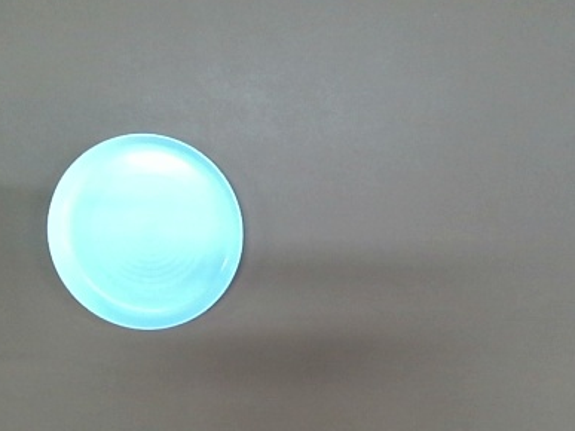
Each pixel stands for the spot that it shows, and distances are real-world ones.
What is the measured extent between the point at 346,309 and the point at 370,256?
57 mm

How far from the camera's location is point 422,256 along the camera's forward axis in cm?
56.0

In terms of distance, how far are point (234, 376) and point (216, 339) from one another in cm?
4.2

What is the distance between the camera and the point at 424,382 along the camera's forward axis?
57.0 centimetres

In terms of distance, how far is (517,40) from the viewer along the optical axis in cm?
54.9

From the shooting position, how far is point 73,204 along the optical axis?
0.544 m

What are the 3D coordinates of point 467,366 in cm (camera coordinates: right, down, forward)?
(17.9, 15.1, 57.0)

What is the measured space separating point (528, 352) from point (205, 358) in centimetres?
32.0

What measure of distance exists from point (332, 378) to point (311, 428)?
0.189 ft

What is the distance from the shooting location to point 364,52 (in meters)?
0.546

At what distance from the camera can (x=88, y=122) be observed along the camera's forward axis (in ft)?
1.780

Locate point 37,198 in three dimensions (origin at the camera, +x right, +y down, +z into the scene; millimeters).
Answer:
(-241, -17, 546)

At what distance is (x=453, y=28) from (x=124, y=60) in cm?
30.4

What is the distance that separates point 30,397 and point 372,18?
1.630 ft

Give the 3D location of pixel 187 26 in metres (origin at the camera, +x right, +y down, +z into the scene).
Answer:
(-0.092, -0.173, 0.539)

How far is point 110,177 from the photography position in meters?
0.544

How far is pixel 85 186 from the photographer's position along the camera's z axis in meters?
0.543

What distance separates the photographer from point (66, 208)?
1.776 ft
